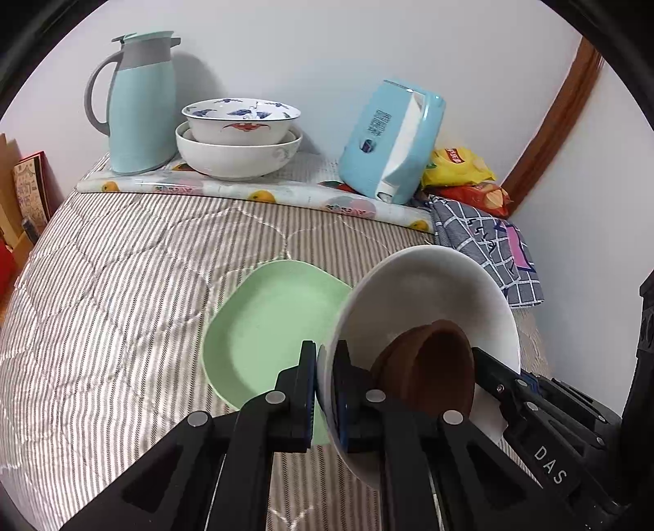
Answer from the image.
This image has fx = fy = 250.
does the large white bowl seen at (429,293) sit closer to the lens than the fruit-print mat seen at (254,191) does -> Yes.
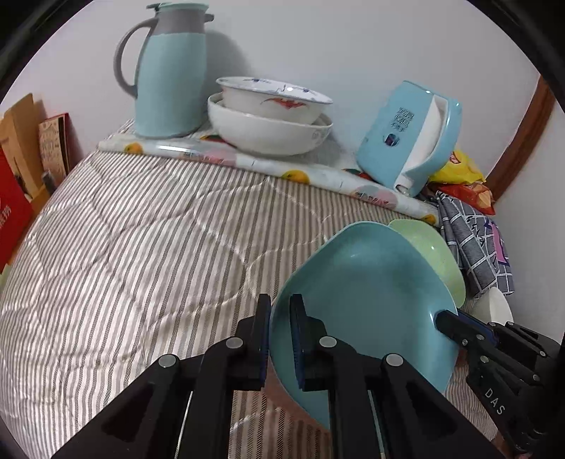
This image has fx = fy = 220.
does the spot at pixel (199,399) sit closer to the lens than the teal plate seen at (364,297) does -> Yes.
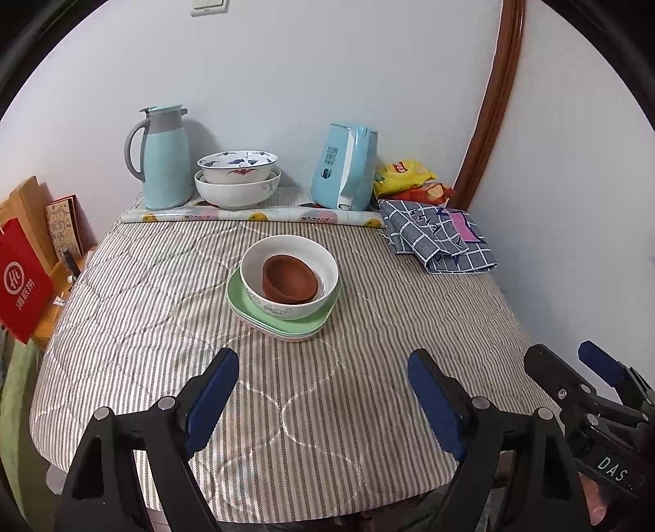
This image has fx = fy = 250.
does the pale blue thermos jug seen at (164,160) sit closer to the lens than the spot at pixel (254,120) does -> Yes.
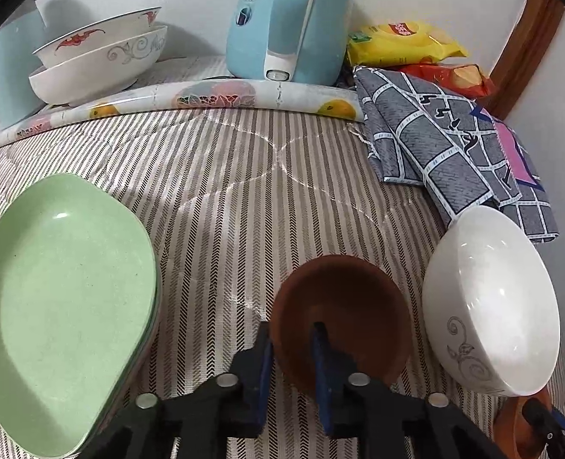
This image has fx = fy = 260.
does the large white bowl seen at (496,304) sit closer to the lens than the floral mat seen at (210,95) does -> Yes.
